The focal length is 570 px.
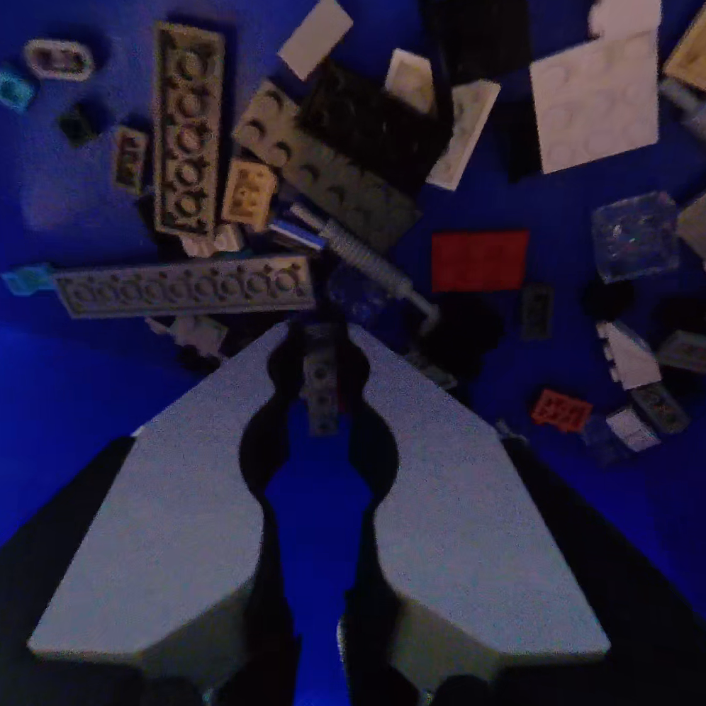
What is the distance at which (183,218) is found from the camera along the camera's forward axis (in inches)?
5.84

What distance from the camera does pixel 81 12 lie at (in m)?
0.130

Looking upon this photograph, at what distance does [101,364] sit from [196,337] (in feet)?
0.127

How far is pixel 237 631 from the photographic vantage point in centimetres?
6.8

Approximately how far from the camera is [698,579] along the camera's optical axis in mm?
161

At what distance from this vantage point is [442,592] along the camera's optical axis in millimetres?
69

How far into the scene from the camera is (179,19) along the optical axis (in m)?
0.129

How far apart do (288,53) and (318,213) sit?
38 mm

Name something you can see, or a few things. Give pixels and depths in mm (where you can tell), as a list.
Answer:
- flat red rectangular plate (479, 259): 153 mm
- clear transparent brick (635, 234)
- long dark grey studded plate (186, 286): 160 mm

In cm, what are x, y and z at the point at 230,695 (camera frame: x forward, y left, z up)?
(11.0, 2.5, -7.0)

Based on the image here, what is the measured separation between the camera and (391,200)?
0.142 m

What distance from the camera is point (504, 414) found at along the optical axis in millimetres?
186

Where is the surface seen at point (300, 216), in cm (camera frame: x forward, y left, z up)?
(14.9, 1.4, 3.5)
